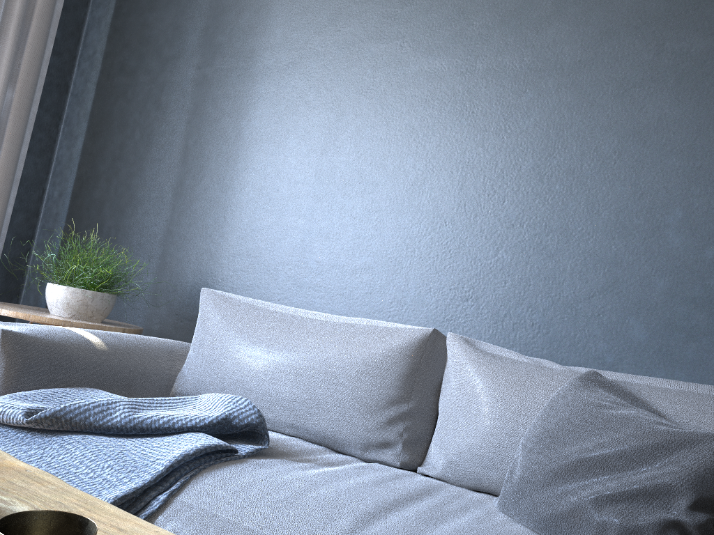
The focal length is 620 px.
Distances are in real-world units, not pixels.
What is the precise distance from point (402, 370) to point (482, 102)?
0.95 meters

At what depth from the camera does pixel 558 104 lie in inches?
75.2

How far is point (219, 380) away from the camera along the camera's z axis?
1846 millimetres

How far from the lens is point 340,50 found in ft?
7.70

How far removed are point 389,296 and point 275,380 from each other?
524 mm

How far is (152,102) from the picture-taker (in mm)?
2799

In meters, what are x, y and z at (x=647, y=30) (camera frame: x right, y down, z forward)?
(0.86, -0.73, 1.82)

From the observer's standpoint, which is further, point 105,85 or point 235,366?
point 105,85

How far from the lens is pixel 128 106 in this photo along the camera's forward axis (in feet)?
9.42

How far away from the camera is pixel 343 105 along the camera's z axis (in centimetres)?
230

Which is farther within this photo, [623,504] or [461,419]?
[461,419]

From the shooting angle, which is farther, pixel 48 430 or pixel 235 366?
pixel 235 366

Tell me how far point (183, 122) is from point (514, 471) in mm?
2077

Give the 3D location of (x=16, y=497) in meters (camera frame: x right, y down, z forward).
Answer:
(-0.30, 0.19, 0.54)

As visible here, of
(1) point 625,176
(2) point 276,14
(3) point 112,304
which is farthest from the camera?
(2) point 276,14

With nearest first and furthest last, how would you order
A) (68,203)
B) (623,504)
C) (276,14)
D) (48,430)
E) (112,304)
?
(623,504), (48,430), (112,304), (276,14), (68,203)

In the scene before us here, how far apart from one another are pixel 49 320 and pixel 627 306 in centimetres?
177

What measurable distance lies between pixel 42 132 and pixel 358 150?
173 centimetres

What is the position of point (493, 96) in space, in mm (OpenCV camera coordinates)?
(445, -591, 2019)

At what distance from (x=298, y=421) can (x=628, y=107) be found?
132cm

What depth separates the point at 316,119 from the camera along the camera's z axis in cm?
235

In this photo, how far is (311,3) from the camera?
96.5 inches

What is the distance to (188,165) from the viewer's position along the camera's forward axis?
8.61 ft
